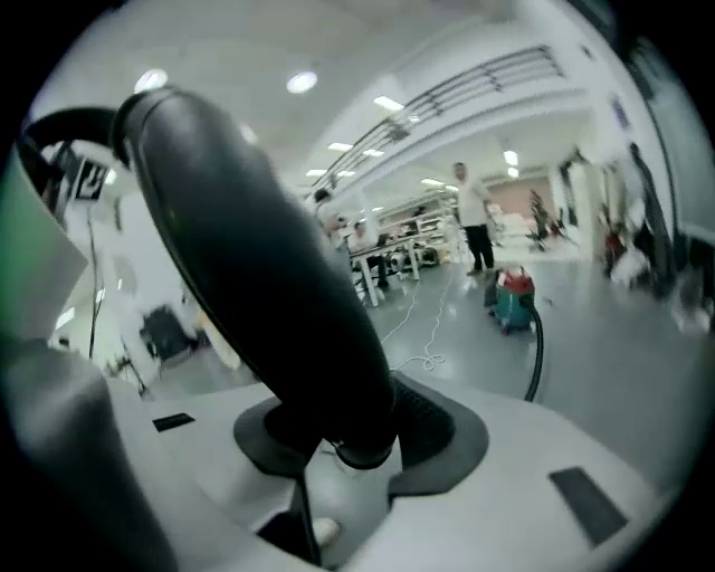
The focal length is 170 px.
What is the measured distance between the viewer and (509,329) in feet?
3.56

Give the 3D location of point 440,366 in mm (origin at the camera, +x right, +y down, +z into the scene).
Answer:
(541, 536, 1036)

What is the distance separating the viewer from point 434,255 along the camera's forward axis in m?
3.53

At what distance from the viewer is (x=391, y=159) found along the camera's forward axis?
3.31 meters

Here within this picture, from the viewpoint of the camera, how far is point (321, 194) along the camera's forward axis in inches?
83.39

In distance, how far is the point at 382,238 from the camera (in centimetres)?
277.0

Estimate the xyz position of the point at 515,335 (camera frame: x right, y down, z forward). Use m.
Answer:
(1.193, 0.364, 1.016)

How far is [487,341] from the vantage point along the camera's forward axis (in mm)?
1091

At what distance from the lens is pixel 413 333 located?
1.50 meters

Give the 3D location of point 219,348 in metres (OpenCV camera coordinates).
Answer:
(-1.596, 0.666, 1.512)

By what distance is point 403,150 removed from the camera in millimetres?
3015

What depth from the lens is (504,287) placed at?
3.488ft
